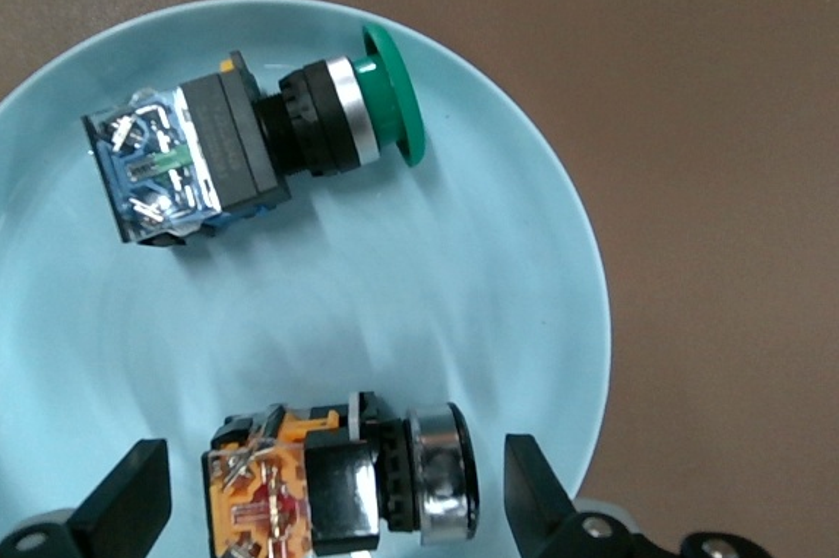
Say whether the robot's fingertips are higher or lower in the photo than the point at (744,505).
higher
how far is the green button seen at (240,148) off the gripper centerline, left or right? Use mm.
left 22 mm
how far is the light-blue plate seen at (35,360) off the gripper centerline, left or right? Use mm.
left 85 mm
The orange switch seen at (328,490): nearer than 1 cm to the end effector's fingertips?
no
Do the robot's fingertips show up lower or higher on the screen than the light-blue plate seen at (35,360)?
lower
